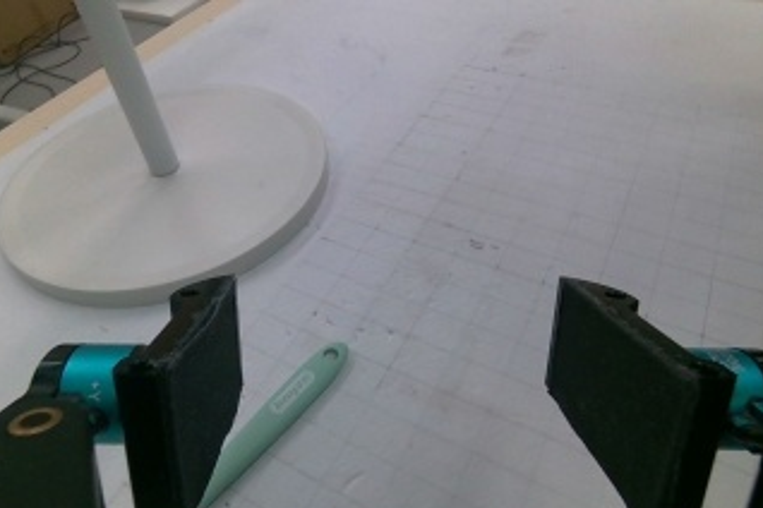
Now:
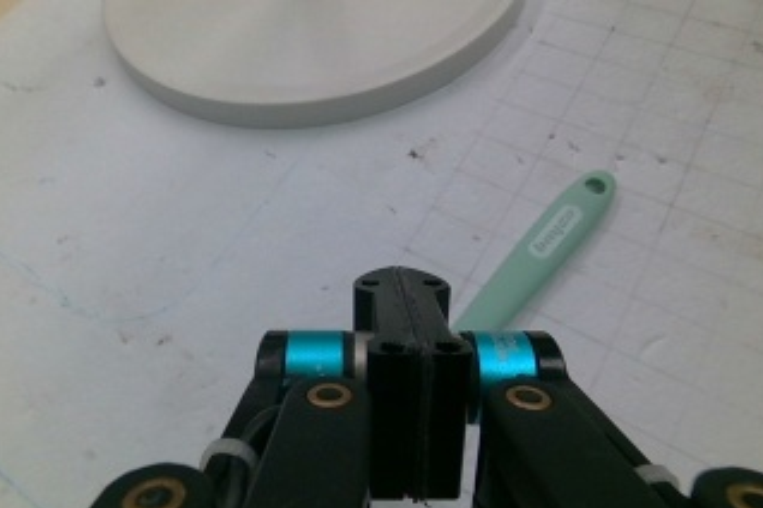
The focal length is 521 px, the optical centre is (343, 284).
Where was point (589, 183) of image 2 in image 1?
[327, 352]
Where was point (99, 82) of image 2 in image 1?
out of view
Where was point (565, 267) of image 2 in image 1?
[302, 419]
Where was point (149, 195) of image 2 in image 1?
[1, 363]
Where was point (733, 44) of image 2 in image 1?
[456, 241]
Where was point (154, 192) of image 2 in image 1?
[5, 361]
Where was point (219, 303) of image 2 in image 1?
hidden
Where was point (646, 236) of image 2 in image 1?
[366, 392]
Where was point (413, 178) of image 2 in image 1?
hidden
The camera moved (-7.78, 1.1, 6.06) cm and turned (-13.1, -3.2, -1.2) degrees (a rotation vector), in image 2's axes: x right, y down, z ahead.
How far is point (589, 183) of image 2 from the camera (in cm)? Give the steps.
Same point in image 1: (327, 352)
Lens distortion: small
Without the rotation = (327, 352) rotated by (13.1, 3.2, 1.2) degrees = (356, 232)
Shift in x = 356 − 589 = -233 px
Pixels from centre = 356 − 343 = 13 px
Depth = (focal length × move right − pixels from centre × move ahead) ÷ shift = (521 × (-7.78) − 13 × 6.06) ÷ (-233) = (-4053.38 − 78.78) ÷ (-233) = -4132.16 ÷ (-233) = 17.7 cm
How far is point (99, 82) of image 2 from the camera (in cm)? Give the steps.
Same point in image 1: out of view, so can't triangulate
Depth ≈ 24.1 cm
